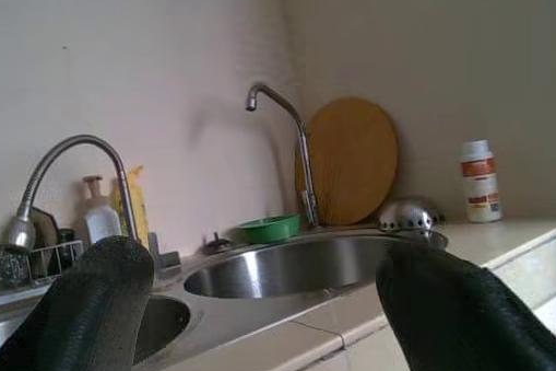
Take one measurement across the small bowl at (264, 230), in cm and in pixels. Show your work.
Physical size: about 13.3 cm
Edge pixels: (238, 235), (299, 225)
Size in pixels = sqrt((299 - 238)^2 + (235 - 225)^2) = 62 px
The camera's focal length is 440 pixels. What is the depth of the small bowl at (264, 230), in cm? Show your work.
Distance = focal length * physical size / size in pixels = 440 * 13.3 / 62 = 94.4 cm
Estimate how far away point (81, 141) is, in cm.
67.4
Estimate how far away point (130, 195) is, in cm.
74.8
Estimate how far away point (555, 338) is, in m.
0.063
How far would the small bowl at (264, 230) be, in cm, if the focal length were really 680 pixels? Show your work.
Distance = focal length * physical size / size in pixels = 680 * 13.3 / 62 = 145.9 cm
